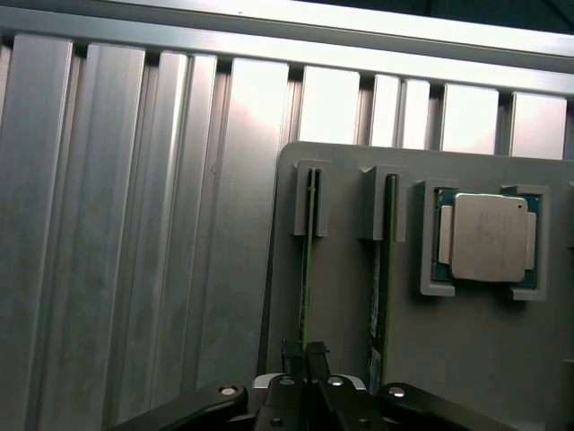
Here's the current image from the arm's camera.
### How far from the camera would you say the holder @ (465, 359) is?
About 7.2 in.

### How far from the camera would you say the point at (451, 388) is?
About 7.2 in.

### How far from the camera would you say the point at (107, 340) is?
About 7.4 in.

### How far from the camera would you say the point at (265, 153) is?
About 7.6 in.

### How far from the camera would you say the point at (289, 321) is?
About 7.3 in.

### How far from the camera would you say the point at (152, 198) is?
About 7.5 in.

